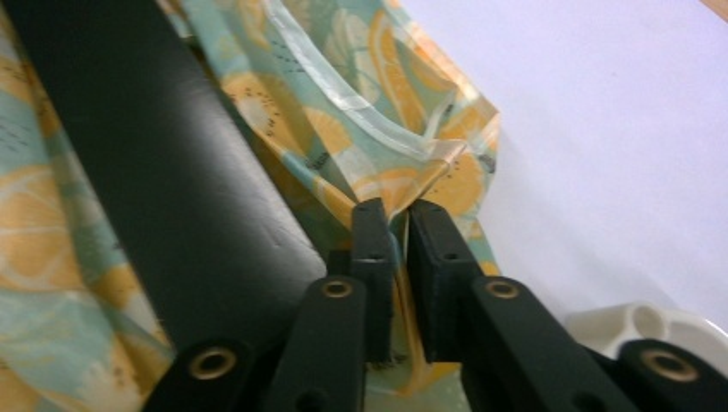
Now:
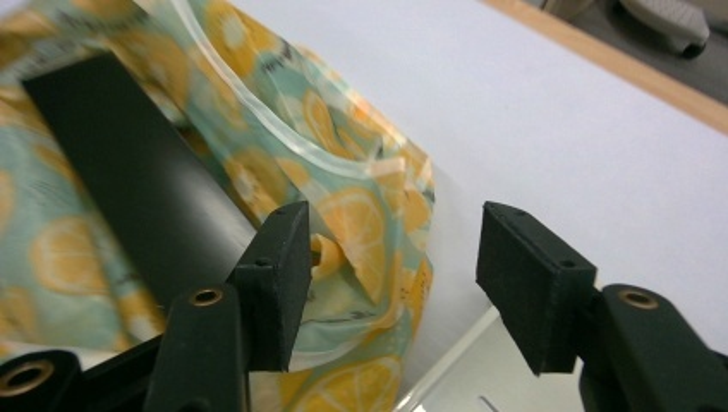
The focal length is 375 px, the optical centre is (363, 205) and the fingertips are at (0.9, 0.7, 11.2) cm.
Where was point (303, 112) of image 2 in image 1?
[368, 41]
